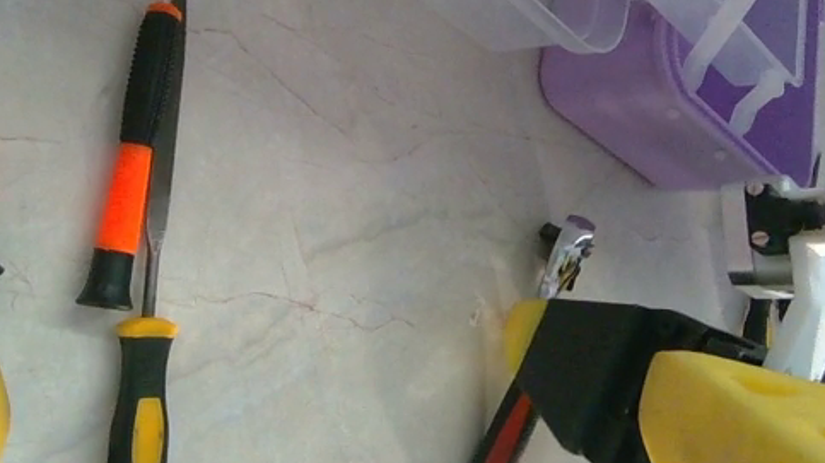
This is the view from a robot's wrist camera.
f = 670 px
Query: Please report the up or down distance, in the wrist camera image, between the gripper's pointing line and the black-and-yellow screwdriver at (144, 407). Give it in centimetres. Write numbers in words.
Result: Down: eight centimetres
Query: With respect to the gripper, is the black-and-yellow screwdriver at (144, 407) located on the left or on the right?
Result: Left
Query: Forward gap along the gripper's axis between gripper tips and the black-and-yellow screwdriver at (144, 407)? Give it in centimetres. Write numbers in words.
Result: Seven centimetres
